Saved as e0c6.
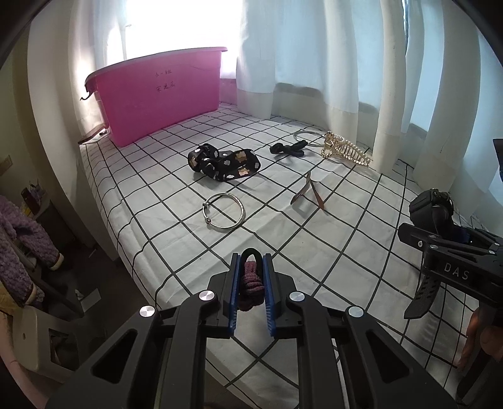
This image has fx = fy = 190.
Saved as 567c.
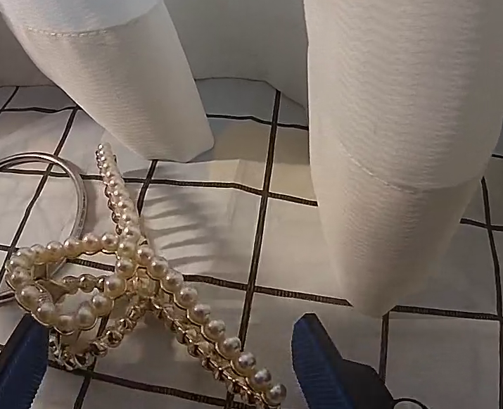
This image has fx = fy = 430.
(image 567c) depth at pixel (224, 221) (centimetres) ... 15.6
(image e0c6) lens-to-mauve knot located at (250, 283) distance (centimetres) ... 10.0
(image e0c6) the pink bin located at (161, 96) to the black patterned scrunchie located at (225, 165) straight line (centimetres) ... 27.1
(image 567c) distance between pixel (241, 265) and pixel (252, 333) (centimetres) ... 2.4
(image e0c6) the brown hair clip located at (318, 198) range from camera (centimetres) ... 21.2
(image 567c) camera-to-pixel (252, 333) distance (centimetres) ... 13.3
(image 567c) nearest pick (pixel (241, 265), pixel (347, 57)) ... pixel (347, 57)
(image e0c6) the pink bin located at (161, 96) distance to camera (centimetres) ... 33.4
